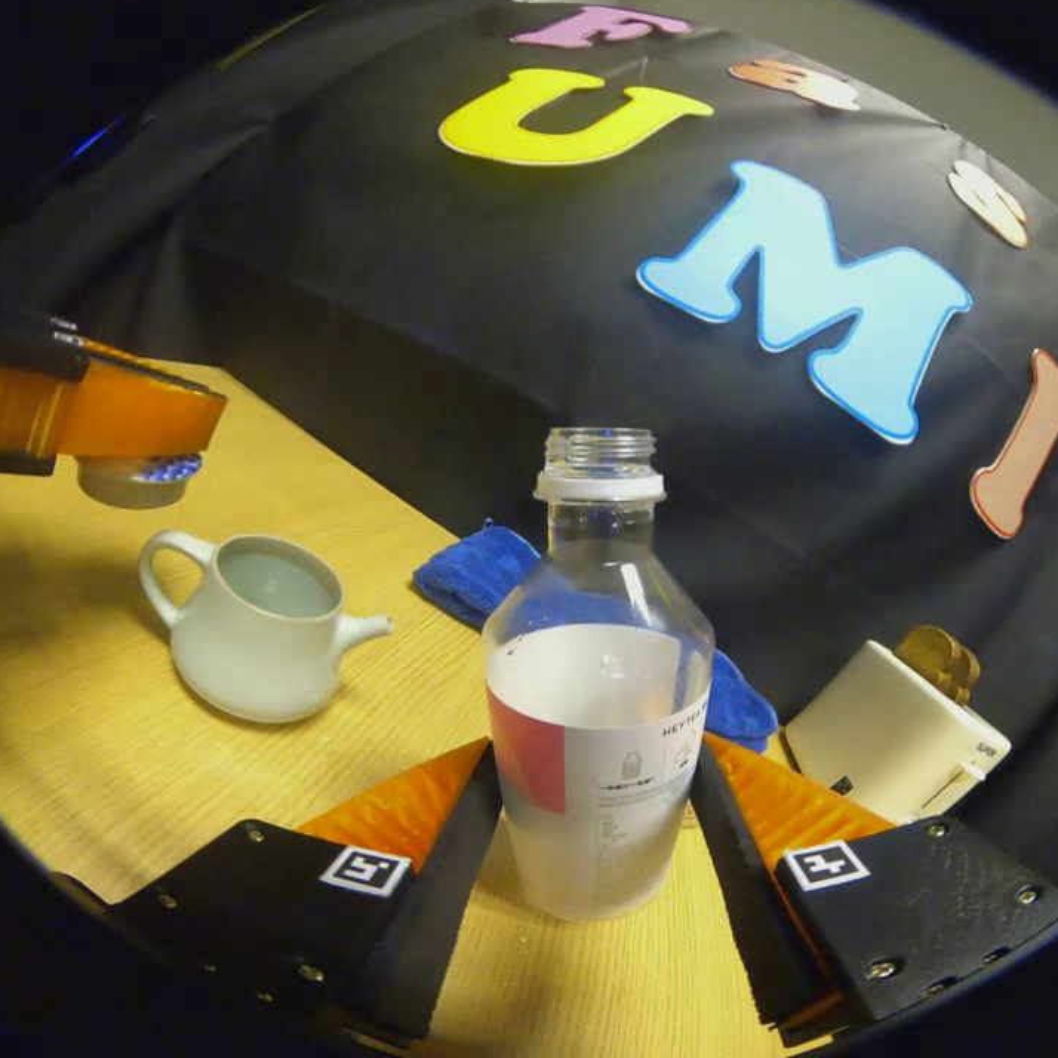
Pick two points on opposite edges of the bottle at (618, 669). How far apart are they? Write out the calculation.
Real span ≈ 5.0 cm
Edges: (486, 680), (711, 663)
Span in pixels = √((711 - 486)² + (680 - 663)²) = 226 px
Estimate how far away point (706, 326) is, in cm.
42.4
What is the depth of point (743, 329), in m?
0.422
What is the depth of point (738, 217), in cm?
39.2
